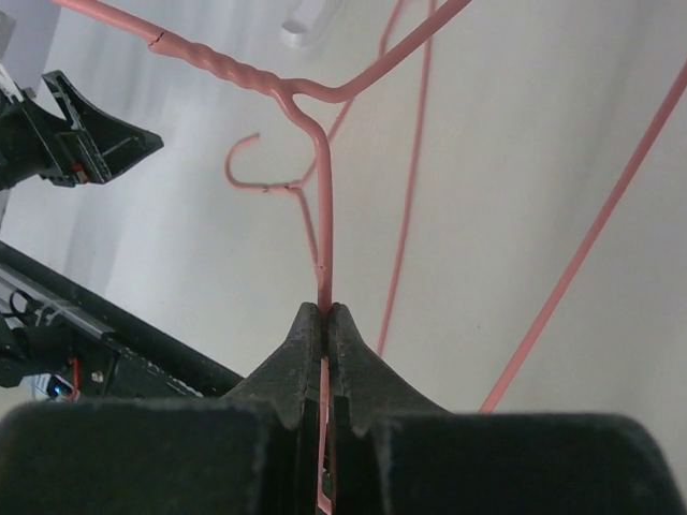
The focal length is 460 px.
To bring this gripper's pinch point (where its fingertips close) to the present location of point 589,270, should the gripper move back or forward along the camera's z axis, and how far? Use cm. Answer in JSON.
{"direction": "forward", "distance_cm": 21.1}

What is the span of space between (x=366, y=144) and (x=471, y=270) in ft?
0.518

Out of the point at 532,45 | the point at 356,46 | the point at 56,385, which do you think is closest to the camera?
the point at 532,45

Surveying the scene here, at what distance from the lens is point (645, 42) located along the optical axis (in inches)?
14.01

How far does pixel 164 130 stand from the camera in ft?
1.871

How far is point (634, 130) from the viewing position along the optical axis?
354mm

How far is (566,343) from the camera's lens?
0.363 meters

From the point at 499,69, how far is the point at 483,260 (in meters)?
0.166

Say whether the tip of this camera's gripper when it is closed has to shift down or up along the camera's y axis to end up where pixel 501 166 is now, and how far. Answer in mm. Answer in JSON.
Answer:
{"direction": "up", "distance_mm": 94}

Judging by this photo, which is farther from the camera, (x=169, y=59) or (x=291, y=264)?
(x=169, y=59)

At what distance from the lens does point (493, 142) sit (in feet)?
1.309

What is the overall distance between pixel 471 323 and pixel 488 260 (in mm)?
55

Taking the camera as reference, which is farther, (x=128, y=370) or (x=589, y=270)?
(x=128, y=370)

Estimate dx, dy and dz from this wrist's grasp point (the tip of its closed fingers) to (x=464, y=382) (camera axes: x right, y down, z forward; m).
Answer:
(0.107, 0.089, 0.244)

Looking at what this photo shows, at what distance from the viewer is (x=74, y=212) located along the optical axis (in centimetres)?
63.2

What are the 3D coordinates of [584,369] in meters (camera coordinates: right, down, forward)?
(0.184, 0.086, 0.356)

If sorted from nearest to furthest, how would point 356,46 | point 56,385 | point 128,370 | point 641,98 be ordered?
point 641,98, point 356,46, point 128,370, point 56,385

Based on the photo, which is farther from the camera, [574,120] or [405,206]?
[405,206]

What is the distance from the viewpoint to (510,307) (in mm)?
383

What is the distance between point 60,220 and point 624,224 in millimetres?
680

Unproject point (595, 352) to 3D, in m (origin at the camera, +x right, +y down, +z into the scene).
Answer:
(0.191, 0.072, 0.354)

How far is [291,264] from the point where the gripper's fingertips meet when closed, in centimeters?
33.0

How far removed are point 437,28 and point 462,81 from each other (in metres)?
0.054

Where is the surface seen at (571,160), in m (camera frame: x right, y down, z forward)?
(0.181, -0.077, 0.372)

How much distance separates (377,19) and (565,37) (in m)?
0.175

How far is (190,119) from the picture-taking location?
0.553 m

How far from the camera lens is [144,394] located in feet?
1.786
